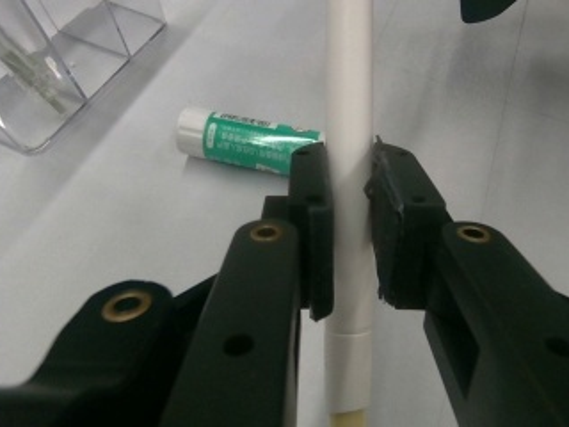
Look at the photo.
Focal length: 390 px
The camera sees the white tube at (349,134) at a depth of 8.8 cm.
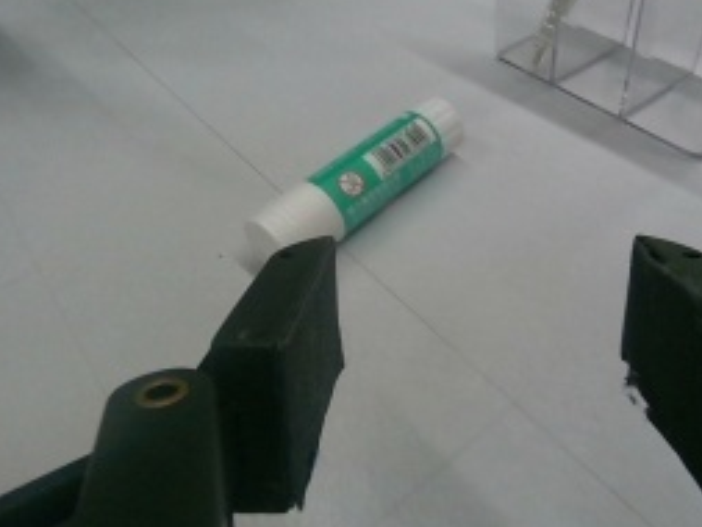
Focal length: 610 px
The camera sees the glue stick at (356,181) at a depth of 21.9 cm.
